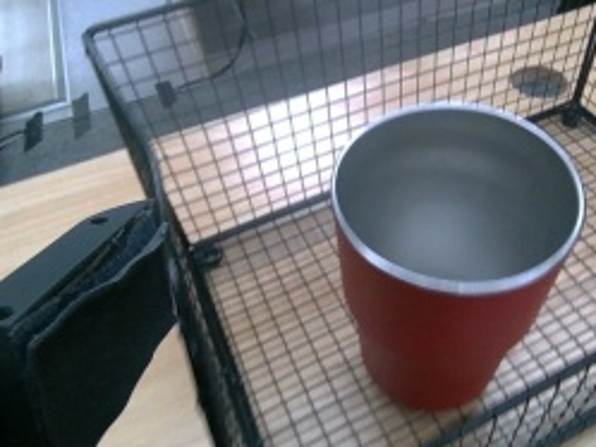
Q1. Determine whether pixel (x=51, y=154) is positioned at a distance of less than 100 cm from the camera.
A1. No.

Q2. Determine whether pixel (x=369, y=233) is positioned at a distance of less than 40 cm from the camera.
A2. Yes.

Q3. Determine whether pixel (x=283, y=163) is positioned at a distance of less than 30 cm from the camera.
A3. No.

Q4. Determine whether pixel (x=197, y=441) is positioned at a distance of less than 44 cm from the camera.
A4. Yes.

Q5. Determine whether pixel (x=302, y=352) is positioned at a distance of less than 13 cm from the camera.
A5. No.

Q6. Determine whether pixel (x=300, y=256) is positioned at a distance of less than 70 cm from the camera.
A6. Yes.

